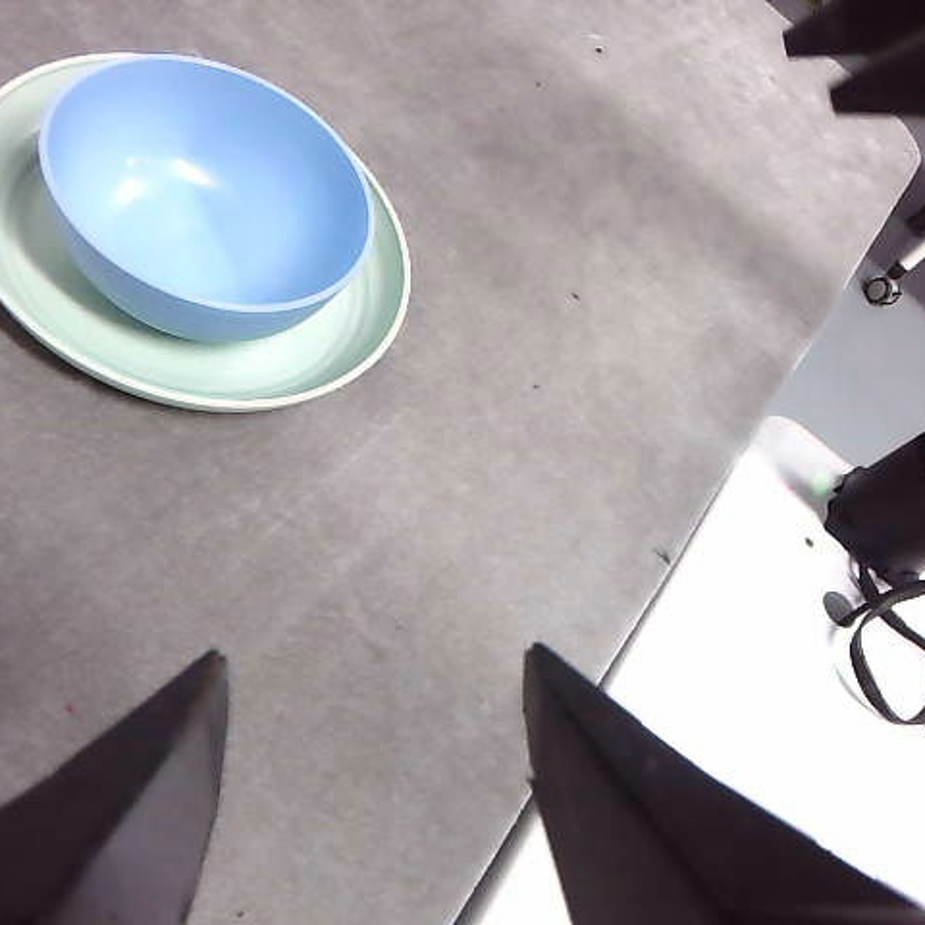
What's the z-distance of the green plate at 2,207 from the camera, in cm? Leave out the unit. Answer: 36.9
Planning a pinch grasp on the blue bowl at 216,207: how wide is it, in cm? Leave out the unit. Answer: 13.6
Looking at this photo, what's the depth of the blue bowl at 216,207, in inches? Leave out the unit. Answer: 16.7
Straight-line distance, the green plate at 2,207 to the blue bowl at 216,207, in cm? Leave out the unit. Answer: 9.8
